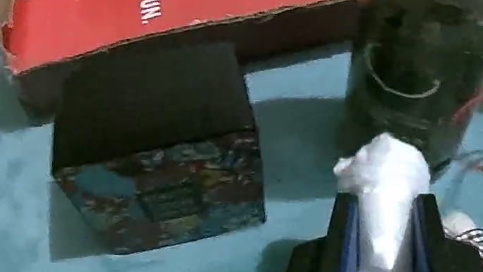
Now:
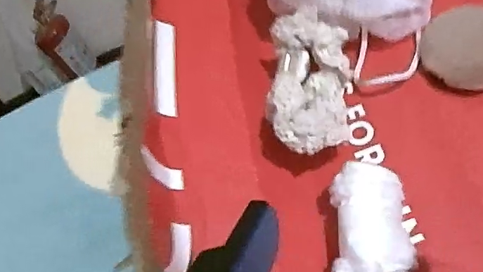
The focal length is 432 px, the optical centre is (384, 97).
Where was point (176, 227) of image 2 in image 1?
out of view
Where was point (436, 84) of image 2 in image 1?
out of view
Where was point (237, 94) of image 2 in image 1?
out of view
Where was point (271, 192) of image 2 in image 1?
out of view
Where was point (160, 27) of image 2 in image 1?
out of view
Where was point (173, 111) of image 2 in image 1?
out of view
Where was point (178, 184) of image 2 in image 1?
out of view
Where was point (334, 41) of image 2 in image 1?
out of view
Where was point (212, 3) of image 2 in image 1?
out of view
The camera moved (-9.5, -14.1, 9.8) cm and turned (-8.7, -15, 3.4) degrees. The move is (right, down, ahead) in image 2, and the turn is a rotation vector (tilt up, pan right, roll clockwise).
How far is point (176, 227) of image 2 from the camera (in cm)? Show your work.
Match in image 1: out of view, so can't triangulate
Depth ≈ 13.9 cm
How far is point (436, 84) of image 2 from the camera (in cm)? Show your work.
Match in image 1: out of view, so can't triangulate
Depth ≈ 20.9 cm
